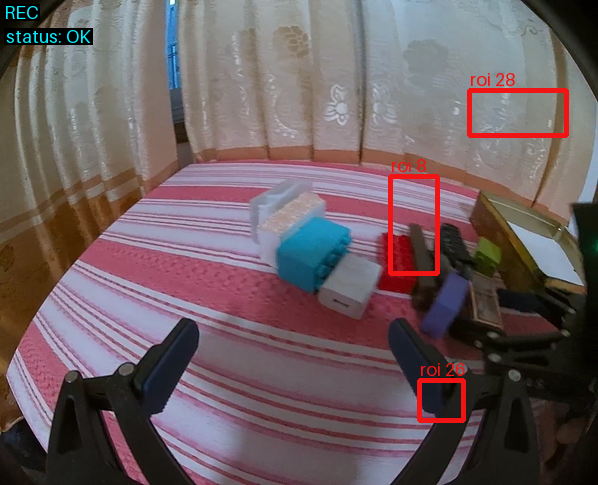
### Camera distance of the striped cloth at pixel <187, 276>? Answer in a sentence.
The picture puts the striped cloth at pixel <187, 276> at a depth of 205 millimetres.

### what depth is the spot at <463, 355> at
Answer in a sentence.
In this image, the depth of the spot at <463, 355> is roughly 131 millimetres.

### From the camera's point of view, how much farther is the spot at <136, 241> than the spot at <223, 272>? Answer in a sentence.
The spot at <136, 241> sits deeper in the scene than the spot at <223, 272>, by 44 millimetres.

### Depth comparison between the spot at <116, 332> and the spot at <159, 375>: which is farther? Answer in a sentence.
Depth comparison of the spot at <116, 332> and the spot at <159, 375>: the farther is the spot at <116, 332>.

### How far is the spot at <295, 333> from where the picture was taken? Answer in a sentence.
From the viewpoint of this photo, the spot at <295, 333> is 160 millimetres away.

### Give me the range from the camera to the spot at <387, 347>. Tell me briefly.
The spot at <387, 347> is at a depth of 147 millimetres.

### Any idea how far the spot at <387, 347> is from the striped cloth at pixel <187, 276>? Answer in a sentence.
The spot at <387, 347> and the striped cloth at pixel <187, 276> sit about 187 millimetres from each other.

